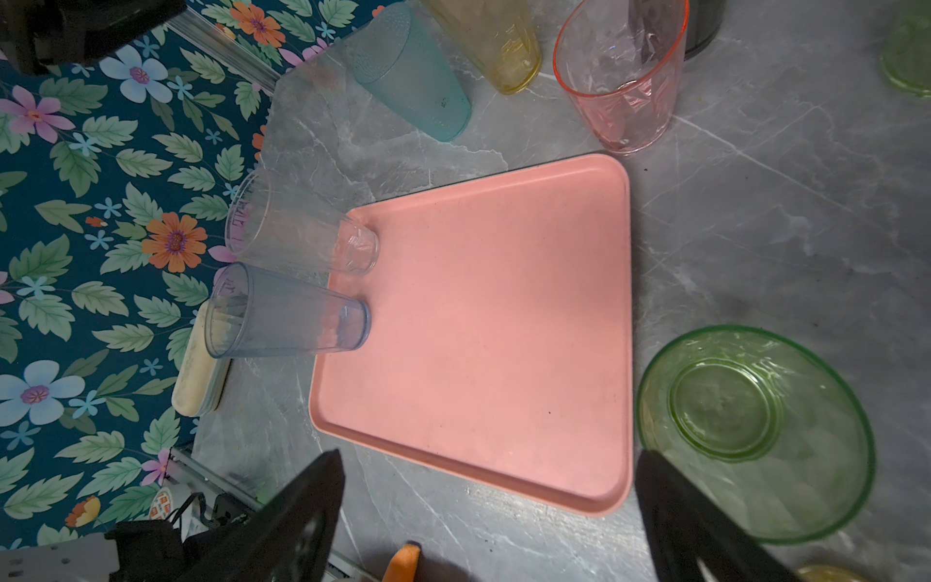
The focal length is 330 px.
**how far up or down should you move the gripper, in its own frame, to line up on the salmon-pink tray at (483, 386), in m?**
It's 0.131 m down in the gripper's frame.

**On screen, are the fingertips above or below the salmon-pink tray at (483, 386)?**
The fingertips appear below the salmon-pink tray at (483, 386) in the shot.

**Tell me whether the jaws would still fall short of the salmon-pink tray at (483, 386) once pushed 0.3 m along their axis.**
No

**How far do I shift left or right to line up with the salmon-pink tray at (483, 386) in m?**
Looks like 0.002 m to the right.

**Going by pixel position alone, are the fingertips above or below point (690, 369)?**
The fingertips appear below point (690, 369) in the picture.

